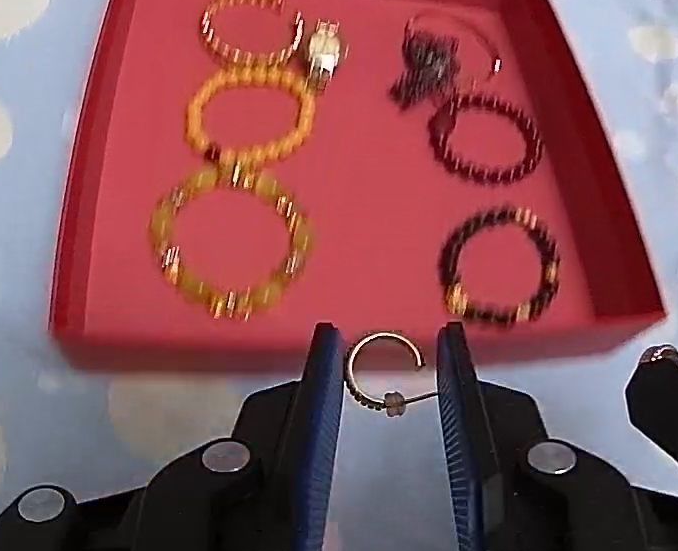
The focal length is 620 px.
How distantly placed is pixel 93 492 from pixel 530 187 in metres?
0.26

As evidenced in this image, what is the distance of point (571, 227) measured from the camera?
30.6cm

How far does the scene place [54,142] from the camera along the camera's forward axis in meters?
0.27

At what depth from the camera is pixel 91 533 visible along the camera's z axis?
0.08 meters

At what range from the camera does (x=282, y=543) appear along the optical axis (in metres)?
0.08

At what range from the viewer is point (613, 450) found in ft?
0.85

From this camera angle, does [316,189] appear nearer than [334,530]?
No

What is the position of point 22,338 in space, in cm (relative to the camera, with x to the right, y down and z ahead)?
(-12.9, 2.9, 22.7)

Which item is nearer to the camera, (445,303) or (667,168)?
(445,303)

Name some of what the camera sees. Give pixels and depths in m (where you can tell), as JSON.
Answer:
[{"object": "red tray", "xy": [91, 171], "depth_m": 0.243}, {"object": "gold hoop earring", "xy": [383, 373]}]

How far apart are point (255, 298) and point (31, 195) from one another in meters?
0.11

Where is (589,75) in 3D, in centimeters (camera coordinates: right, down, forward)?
(16.8, -13.1, 37.1)

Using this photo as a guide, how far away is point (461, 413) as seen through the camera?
0.10 meters

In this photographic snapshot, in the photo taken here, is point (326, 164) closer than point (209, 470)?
No

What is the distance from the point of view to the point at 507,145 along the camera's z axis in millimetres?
323

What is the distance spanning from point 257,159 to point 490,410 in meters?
0.21

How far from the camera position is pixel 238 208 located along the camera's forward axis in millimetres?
273

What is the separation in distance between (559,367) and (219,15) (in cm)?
25.8
